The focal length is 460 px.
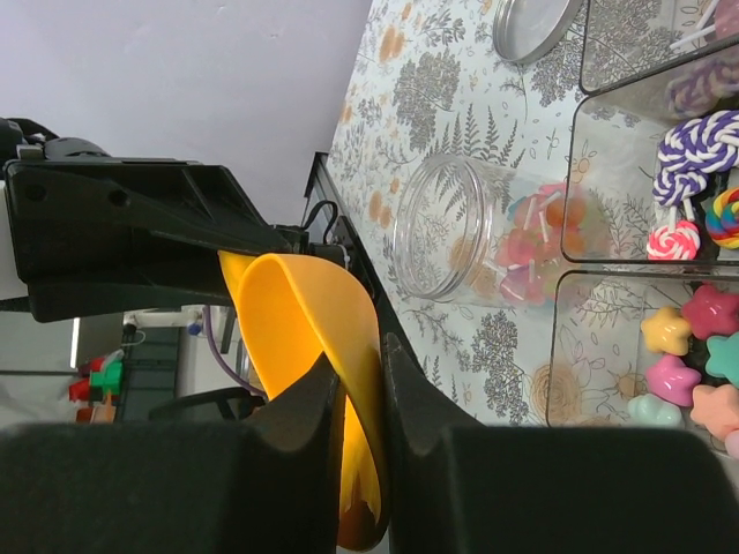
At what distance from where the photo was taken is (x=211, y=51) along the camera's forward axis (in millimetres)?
702

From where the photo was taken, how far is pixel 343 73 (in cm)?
76.7

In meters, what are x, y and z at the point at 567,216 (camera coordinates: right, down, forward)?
(0.111, -0.037, 0.254)

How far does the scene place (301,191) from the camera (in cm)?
89.0

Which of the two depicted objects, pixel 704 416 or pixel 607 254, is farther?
pixel 607 254

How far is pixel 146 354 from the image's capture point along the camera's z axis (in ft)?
9.589

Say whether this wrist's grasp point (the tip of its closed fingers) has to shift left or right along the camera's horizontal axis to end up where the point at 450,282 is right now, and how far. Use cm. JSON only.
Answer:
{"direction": "right", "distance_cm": 4.4}

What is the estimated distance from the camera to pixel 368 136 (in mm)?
629

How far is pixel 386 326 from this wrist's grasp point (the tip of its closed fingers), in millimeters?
373

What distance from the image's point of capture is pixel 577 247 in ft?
0.823

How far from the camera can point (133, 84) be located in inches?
27.74

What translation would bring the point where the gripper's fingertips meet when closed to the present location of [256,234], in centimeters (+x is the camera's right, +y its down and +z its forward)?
(-5.4, -4.2, 7.3)

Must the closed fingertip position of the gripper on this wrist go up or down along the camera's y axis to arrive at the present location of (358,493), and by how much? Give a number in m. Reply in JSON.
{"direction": "down", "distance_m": 0.038}

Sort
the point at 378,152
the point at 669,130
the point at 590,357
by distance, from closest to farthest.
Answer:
the point at 669,130 → the point at 590,357 → the point at 378,152

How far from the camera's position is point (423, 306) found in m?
0.450

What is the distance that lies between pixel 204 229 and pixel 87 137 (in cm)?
68.6

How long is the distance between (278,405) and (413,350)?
1.248ft

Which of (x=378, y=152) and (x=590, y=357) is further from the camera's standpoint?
(x=378, y=152)

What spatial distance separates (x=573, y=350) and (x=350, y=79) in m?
0.621

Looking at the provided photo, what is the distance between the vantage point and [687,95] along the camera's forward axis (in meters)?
0.200

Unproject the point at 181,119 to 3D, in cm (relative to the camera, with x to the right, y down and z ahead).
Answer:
(-31.5, -27.3, 75.5)

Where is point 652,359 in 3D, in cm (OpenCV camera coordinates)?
(14.5, 4.0, 23.1)

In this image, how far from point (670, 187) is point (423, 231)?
0.127 meters

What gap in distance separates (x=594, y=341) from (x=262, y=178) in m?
0.716

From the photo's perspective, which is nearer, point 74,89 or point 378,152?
point 378,152

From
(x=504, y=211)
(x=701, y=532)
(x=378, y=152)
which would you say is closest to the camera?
(x=701, y=532)

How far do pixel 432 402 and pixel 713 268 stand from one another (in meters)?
0.184
